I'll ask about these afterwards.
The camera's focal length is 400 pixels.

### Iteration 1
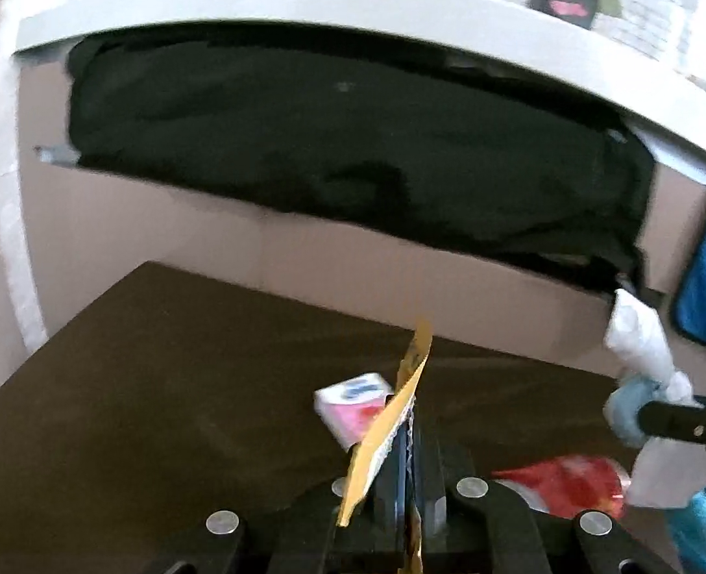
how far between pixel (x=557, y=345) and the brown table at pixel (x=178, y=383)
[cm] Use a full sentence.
The actual distance between pixel (x=557, y=345) and the brown table at pixel (x=178, y=383) is close to 37.6 centimetres.

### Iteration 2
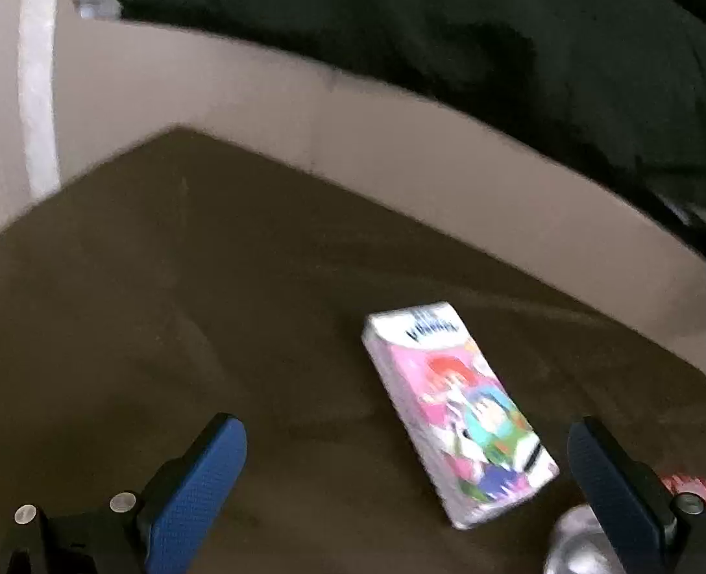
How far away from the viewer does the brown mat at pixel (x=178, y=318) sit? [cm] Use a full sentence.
The distance from the camera to the brown mat at pixel (x=178, y=318) is 20.0 centimetres.
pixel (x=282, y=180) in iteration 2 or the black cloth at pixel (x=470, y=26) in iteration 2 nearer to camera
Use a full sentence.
From the camera's viewpoint, the closer of pixel (x=282, y=180) in iteration 2 and the black cloth at pixel (x=470, y=26) in iteration 2 is the black cloth at pixel (x=470, y=26) in iteration 2.
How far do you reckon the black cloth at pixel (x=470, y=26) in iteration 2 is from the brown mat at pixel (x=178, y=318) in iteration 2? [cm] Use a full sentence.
Going straight from the black cloth at pixel (x=470, y=26) in iteration 2 to the brown mat at pixel (x=178, y=318) in iteration 2 covers 24.5 centimetres.
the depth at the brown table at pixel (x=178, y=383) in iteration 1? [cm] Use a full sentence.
Looking through the camera, the brown table at pixel (x=178, y=383) in iteration 1 is about 30.0 centimetres away.
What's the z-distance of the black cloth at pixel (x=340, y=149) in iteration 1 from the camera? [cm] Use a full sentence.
The camera sees the black cloth at pixel (x=340, y=149) in iteration 1 at a depth of 33.7 centimetres.
